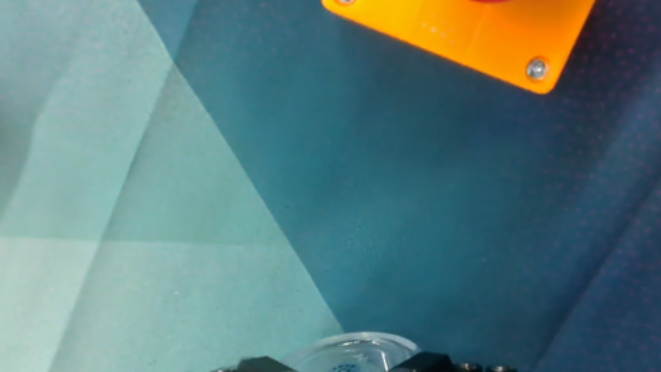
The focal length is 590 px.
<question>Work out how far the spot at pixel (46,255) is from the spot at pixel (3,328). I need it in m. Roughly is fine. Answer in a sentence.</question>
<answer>The Euclidean distance from the spot at pixel (46,255) to the spot at pixel (3,328) measures 0.05 m.</answer>
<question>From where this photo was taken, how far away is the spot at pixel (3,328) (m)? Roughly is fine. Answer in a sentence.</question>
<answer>Measured from the camera, the spot at pixel (3,328) is 0.31 m away.</answer>
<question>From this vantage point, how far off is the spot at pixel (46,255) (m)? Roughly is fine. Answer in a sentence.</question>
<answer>The depth of the spot at pixel (46,255) is 0.30 m.</answer>
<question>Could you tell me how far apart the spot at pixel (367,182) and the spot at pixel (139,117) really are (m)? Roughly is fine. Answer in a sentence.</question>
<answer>From the spot at pixel (367,182) to the spot at pixel (139,117) it is 0.11 m.</answer>
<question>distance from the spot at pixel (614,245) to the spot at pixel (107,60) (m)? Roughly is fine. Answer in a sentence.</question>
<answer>The 3D distance between the spot at pixel (614,245) and the spot at pixel (107,60) comes to 0.26 m.</answer>
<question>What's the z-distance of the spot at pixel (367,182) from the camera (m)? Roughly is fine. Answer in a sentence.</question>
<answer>From where the picture was taken, the spot at pixel (367,182) is about 0.29 m away.</answer>
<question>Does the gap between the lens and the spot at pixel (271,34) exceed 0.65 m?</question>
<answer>Nope</answer>
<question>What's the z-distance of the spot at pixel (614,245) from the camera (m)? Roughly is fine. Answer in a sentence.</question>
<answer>The depth of the spot at pixel (614,245) is 0.29 m.</answer>
